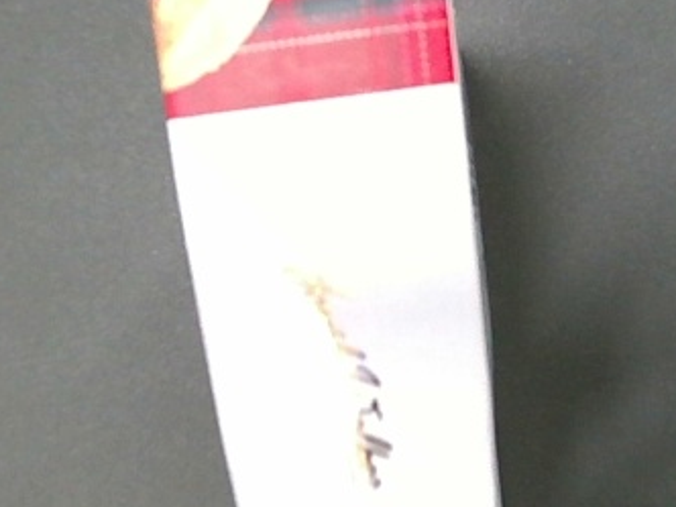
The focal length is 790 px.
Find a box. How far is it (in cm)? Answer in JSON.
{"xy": [341, 363], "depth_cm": 10.3}
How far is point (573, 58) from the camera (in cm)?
18.3
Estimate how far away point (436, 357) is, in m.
0.104
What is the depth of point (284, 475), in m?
0.105
